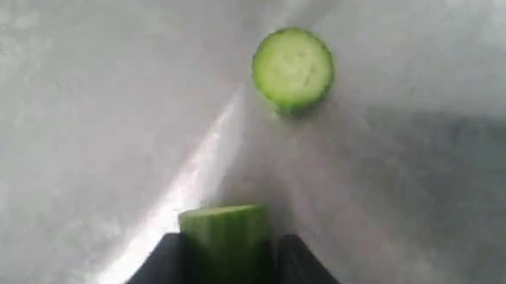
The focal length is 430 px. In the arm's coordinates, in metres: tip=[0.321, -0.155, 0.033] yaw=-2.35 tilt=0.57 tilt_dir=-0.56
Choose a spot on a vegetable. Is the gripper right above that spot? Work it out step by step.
Vegetable: pixel (228, 259)
Spot straight below the gripper: (232, 265)
Offset right in the picture ~ 0.000 m
Offset up in the picture ~ 0.003 m
Picture right, in the arm's axes = (cos(yaw), sin(yaw)) = (cos(-2.35), sin(-2.35)) = (-0.703, -0.711)
Picture up, in the arm's axes = (-sin(yaw), cos(yaw)) = (0.711, -0.703)
Move = offset right * picture right + offset up * picture up = 0.000 * (-0.703, -0.711) + 0.003 * (0.711, -0.703) = (0.002, -0.002) m
Goal = tip + move = (0.321, -0.155) + (0.002, -0.002) = (0.323, -0.157) m
Length of the move = sqrt(0.002**2 + (-0.002)**2) = 0.003 m
Lined up (within 0.02 m)? 0.003 < 0.02, so yes
